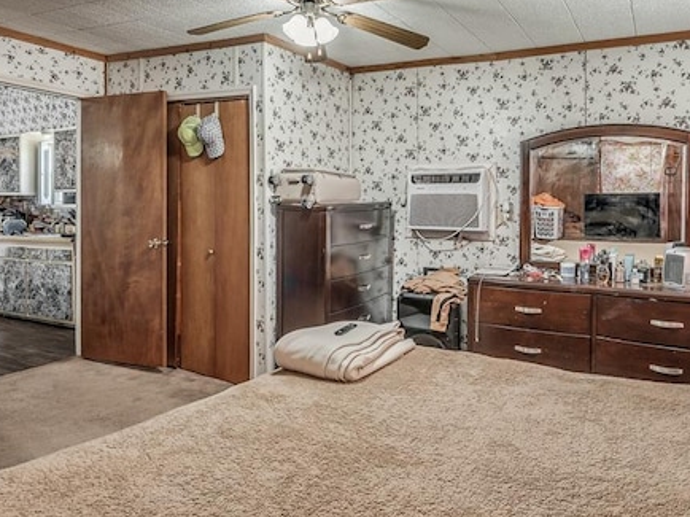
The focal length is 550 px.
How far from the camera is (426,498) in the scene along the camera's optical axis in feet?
3.67

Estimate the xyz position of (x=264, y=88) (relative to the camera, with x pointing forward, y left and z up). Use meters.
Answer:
(3.79, 0.55, 1.18)

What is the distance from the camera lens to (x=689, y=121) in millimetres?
3415

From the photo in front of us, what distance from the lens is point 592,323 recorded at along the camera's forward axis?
3.22 meters

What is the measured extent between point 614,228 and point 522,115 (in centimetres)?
106

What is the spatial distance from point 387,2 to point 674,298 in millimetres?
2308

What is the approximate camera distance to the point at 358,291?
4.09 metres

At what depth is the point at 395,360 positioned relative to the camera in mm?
2037

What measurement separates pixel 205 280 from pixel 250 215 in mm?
640

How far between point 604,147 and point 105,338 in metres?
3.94

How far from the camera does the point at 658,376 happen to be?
10.1 ft

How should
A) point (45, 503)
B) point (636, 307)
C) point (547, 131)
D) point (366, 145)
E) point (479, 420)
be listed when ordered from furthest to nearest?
point (366, 145) → point (547, 131) → point (636, 307) → point (479, 420) → point (45, 503)

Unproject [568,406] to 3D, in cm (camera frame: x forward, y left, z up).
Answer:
(159, -65, -43)

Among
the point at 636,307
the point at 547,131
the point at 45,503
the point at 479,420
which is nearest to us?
the point at 45,503

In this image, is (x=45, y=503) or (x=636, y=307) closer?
(x=45, y=503)

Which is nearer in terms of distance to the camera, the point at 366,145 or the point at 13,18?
the point at 13,18

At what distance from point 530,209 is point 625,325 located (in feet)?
3.69

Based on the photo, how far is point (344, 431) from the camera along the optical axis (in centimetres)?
145

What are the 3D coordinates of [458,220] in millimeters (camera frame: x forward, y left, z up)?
(4151, -875, 295)

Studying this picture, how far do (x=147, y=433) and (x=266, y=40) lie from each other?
301 cm

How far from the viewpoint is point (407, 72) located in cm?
441

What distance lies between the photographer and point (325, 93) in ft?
14.5

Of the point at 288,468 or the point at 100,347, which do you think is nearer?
the point at 288,468
